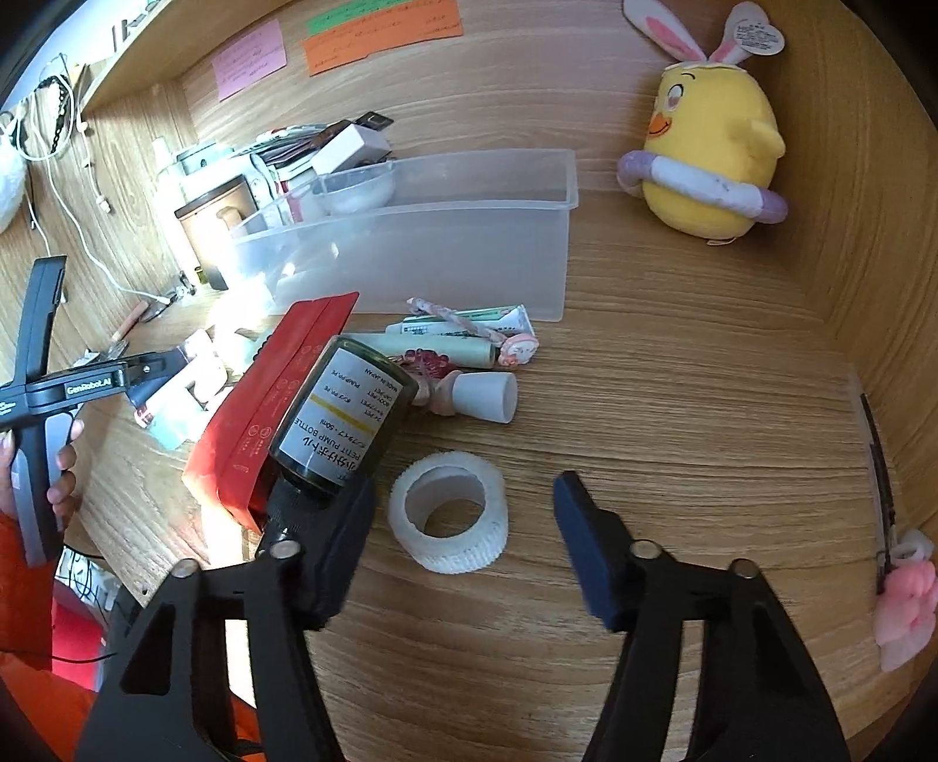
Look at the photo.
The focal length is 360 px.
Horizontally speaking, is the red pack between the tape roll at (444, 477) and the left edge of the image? yes
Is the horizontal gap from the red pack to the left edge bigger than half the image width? no
